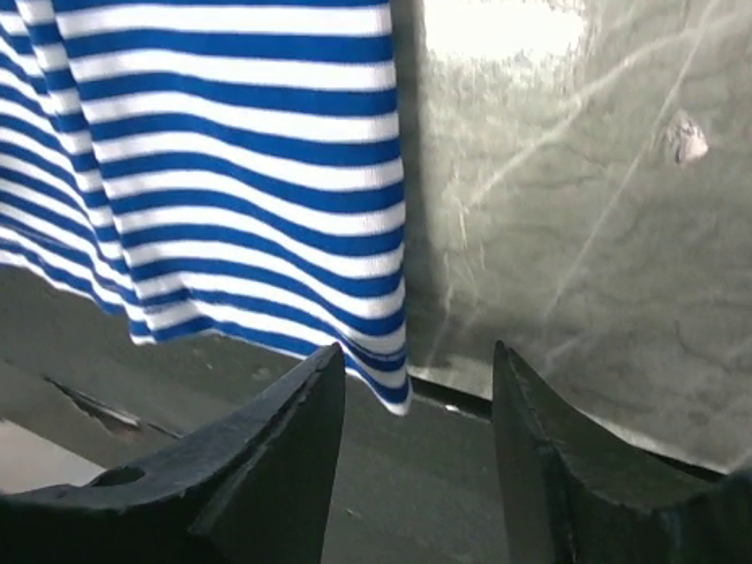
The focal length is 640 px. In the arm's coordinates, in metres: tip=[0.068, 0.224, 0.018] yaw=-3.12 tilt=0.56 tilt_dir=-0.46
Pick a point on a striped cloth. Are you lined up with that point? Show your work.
Striped cloth: pixel (158, 76)
Where the gripper would land: (439, 338)
Error right in the picture ≈ -0.064 m
Error up in the picture ≈ 0.058 m
Picture right, in the arm's axes = (cos(yaw), sin(yaw)) = (cos(-3.12), sin(-3.12)) = (-1.000, -0.022)
Picture up, in the arm's axes = (-sin(yaw), cos(yaw)) = (0.022, -1.000)
Move = error right × picture right + error up × picture up = -0.064 × (-1.000, -0.022) + 0.058 × (0.022, -1.000) = (0.065, -0.057) m
New position = tip + move = (0.068, 0.224) + (0.065, -0.057) = (0.133, 0.167) m
Length of the move = √(0.065² + (-0.057)²) = 0.086 m
Lined up (within 0.02 m)? 0.086 ≥ 0.02, so no
